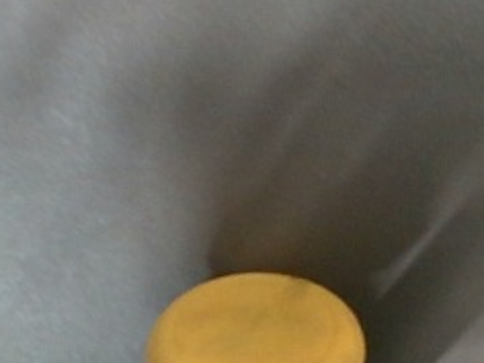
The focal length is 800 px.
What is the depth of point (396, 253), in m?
0.156
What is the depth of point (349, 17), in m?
0.141
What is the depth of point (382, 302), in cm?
16.0
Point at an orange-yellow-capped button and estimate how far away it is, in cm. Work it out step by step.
Location: (257, 351)
Opposite edges: (146, 354), (364, 354)
Apparent size = 364 - 146 = 218 px
Actual size ~ 3.8 cm
Depth = focal length * actual size / apparent size = 800 * 3.8 / 218 = 13.9 cm
